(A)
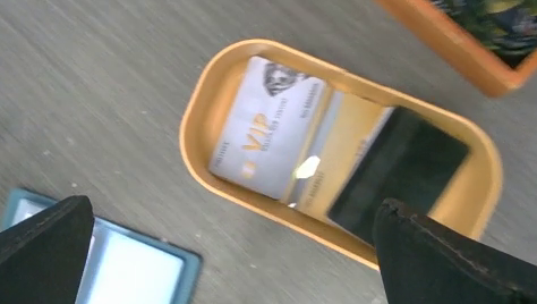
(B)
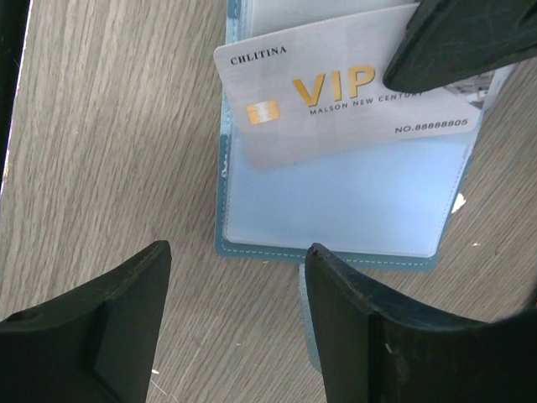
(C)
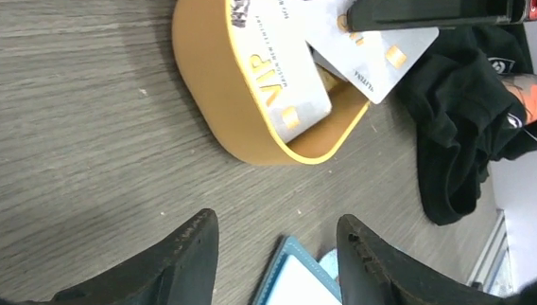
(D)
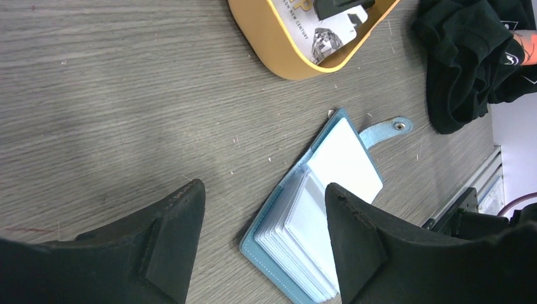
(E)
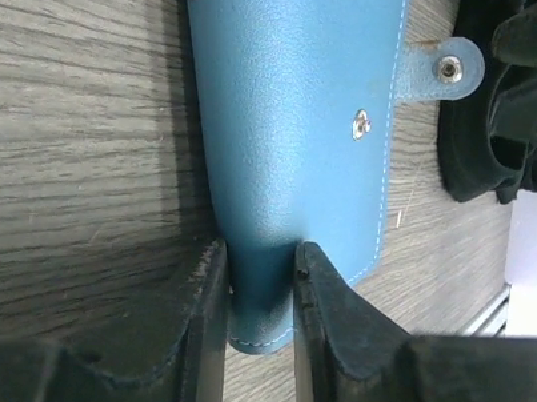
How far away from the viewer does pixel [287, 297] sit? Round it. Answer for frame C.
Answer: ~22cm.
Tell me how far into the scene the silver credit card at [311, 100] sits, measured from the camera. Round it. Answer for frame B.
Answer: ~13cm.
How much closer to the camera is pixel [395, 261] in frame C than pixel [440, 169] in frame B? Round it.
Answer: 6cm.
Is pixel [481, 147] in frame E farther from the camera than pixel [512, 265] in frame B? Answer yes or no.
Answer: Yes.
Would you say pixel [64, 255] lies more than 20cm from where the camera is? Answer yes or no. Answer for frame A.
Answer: No.
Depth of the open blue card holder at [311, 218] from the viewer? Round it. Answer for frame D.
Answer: ~21cm.
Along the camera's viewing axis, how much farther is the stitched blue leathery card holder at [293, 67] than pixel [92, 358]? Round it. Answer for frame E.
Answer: ~5cm.
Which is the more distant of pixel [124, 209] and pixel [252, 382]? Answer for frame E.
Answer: Pixel [252, 382].
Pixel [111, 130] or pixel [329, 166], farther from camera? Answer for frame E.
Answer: Pixel [329, 166].
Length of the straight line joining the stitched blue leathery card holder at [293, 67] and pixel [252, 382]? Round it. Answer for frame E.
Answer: ~10cm.
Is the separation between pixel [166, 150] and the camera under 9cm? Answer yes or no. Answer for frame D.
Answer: No.
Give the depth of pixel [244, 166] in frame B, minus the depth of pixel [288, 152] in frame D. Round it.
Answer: -8cm.
